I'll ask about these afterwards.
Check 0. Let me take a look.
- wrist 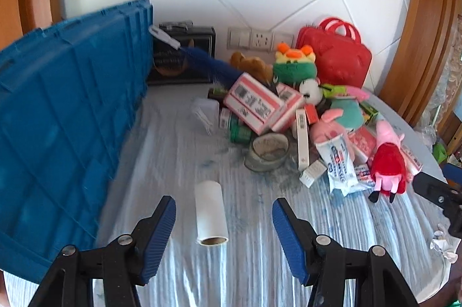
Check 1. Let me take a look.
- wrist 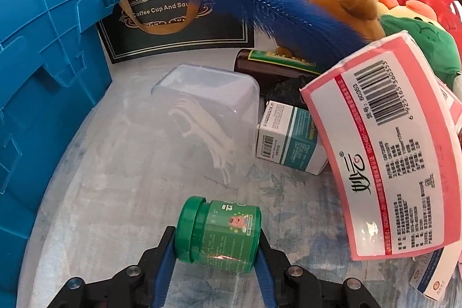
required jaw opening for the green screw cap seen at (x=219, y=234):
0.04 metres
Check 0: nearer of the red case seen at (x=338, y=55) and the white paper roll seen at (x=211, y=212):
the white paper roll
